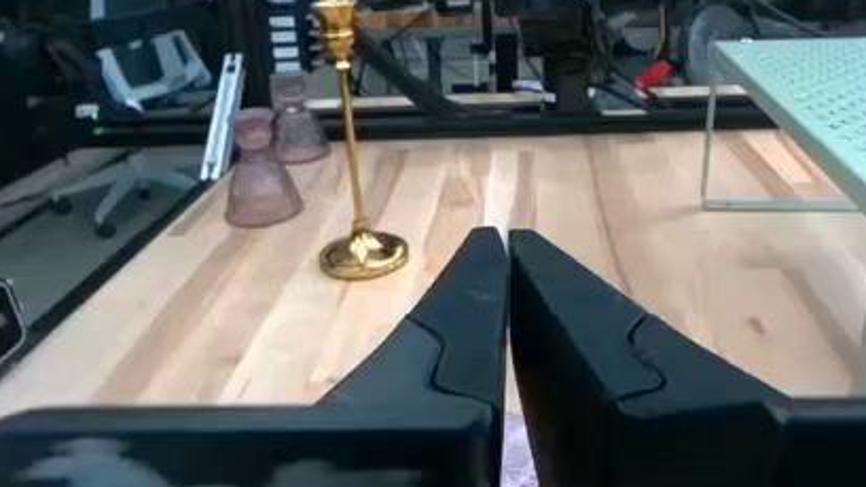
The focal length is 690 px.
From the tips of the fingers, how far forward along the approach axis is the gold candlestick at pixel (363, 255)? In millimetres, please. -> 348
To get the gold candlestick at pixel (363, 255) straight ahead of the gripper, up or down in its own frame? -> down
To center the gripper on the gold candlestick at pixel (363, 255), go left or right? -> left
